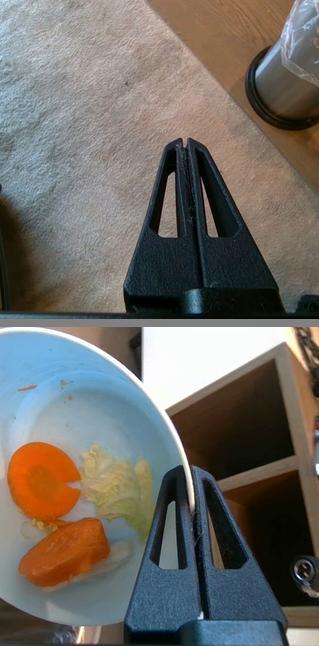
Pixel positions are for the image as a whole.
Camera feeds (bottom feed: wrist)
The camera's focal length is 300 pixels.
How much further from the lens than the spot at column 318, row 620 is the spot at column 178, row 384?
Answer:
About 11.8 inches.
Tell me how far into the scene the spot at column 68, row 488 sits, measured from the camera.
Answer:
About 6.3 inches.
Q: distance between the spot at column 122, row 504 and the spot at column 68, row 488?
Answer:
About 1.2 inches.
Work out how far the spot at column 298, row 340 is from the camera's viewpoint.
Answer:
About 18.7 inches.
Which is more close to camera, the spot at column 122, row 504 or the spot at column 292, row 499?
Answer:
The spot at column 122, row 504.
